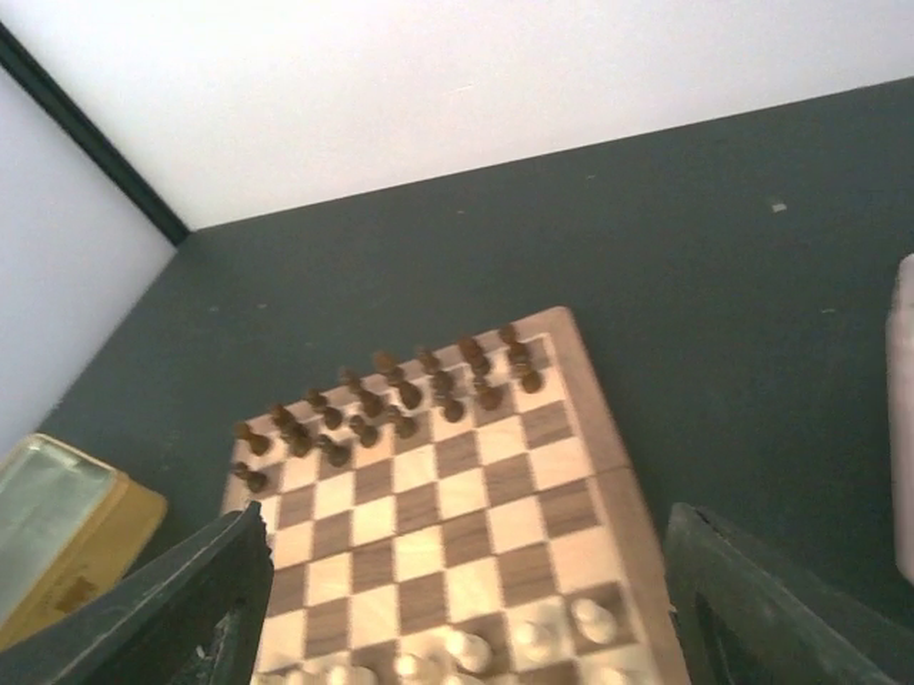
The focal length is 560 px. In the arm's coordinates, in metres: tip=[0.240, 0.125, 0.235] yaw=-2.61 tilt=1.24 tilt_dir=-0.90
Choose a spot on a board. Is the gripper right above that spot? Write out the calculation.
Board: pixel (477, 524)
Spot straight below the gripper: below the picture
Error right in the picture ≈ -0.072 m
Error up in the picture ≈ 0.107 m
Picture right, in the arm's axes = (cos(yaw), sin(yaw)) = (cos(-2.61), sin(-2.61)) = (-0.862, -0.507)
Picture up, in the arm's axes = (-sin(yaw), cos(yaw)) = (0.507, -0.862)
Move = error right · picture right + error up · picture up = -0.072 · (-0.862, -0.507) + 0.107 · (0.507, -0.862) = (0.116, -0.056) m
Goal = tip + move = (0.240, 0.125) + (0.116, -0.056) = (0.356, 0.069) m
Length of the move = √(0.116² + (-0.056)²) = 0.129 m
Lined up (within 0.02 m)? 0.129 ≥ 0.02, so no
